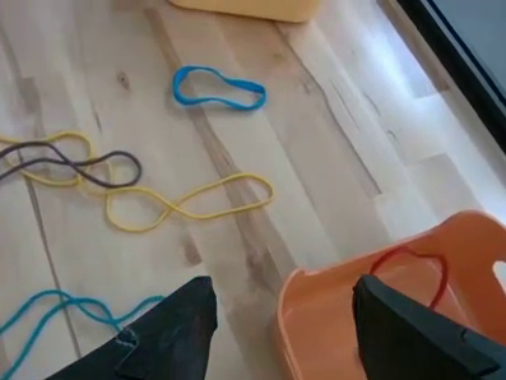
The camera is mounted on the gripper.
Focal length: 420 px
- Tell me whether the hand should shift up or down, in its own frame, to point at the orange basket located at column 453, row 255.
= down
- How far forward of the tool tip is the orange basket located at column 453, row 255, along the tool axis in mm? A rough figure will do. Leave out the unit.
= 154
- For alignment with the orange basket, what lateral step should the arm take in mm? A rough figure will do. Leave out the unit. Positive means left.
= -122
